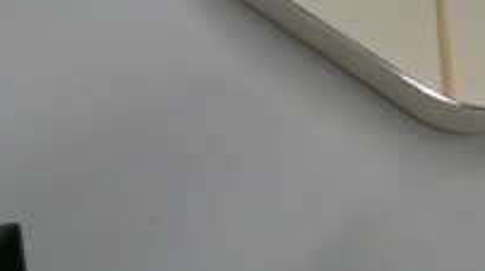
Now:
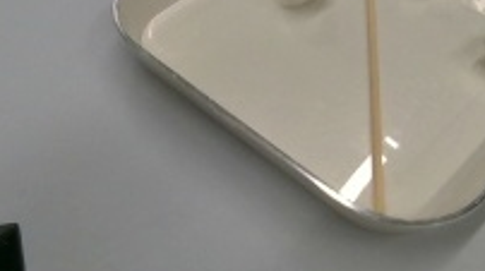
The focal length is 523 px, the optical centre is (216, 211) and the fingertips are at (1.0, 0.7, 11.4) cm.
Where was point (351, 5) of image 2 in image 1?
out of view
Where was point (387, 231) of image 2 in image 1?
[456, 129]
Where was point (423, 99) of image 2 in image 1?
out of view
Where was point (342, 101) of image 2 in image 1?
[410, 20]
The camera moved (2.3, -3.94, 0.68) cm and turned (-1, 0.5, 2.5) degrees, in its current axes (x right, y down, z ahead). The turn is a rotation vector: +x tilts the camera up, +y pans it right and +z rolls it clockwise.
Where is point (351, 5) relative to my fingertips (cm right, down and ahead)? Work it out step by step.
In image 1: out of view, so can't triangulate
Depth by eye ≈ 21.7 cm
Right of the camera = (x - centre x) * depth / focal length = (351 - 216) * 21.7 / 523 = 5.6 cm
Down from the camera = (y - centre y) * depth / focal length = (5 - 211) * 21.7 / 523 = -8.5 cm
Offset = (right, down, depth) - fingertips = (5.6, -8.5, 21.7) - (1.0, 0.7, 11.4) = (4.6, -9.2, 10.3) cm
Between the fingers? no
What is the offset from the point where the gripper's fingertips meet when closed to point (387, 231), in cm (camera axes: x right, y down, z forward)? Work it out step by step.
In image 1: (456, 129)
Lens distortion: small
With the camera's turn undone = (456, 129) rotated by (1, -0.5, -2.5) degrees = (447, 110)
Disparity in y = 110 - 231 = -121 px
Pixels from centre = 110 - 211 = -101 px
Depth = (focal length * move down - pixels from centre * move ahead) / disparity = (523 * (-3.94) - (-101) * 0.68) / (-121) = (-2060.62 - (-68.68)) / (-121) = -1991.94 / (-121) = 16.5 cm
Right of the camera = (x - centre x) * depth / focal length = (387 - 216) * 16.5 / 523 = 5.4 cm
Down from the camera = (y - centre y) * depth / focal length = (231 - 211) * 16.5 / 523 = 0.6 cm
Offset = (right, down, depth) - fingertips = (5.4, 0.6, 16.5) - (1.0, 0.7, 11.4) = (4.4, -0.1, 5.1) cm
Between the fingers? no
